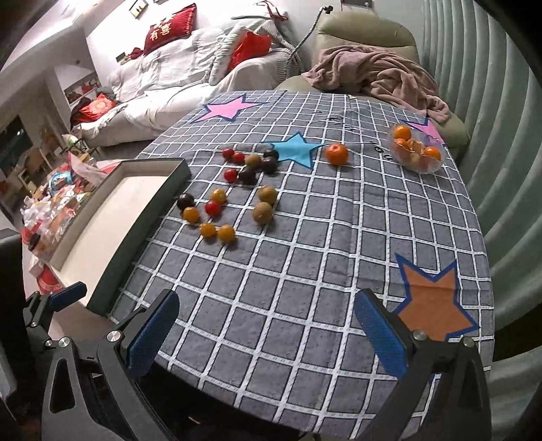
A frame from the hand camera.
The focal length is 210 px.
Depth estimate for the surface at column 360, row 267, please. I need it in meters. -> 0.214 m
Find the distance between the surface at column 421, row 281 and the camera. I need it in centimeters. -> 19.1 cm
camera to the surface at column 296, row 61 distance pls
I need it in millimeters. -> 1162 mm
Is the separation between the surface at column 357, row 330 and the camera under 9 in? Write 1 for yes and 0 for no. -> 1
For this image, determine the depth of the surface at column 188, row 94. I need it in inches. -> 42.3 in
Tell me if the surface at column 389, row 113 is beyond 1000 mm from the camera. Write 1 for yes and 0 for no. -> 0
